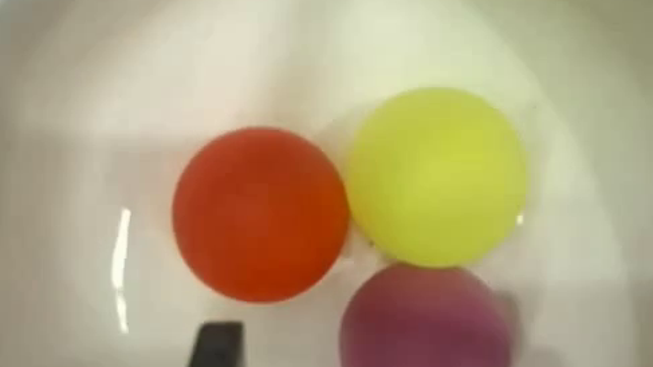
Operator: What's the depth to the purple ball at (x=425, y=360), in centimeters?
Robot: 20.7 centimeters.
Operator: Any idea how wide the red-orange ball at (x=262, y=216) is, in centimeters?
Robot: Best guess: 3.8 centimeters.
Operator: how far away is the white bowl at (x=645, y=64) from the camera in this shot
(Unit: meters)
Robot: Its depth is about 0.193 meters.
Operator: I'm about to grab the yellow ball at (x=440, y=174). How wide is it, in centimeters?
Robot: Close to 3.9 centimeters.
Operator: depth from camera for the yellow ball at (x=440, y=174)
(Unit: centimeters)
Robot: The yellow ball at (x=440, y=174) sits about 19.9 centimeters away.
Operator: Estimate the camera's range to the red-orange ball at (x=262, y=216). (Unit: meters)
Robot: I'd say 0.204 meters.
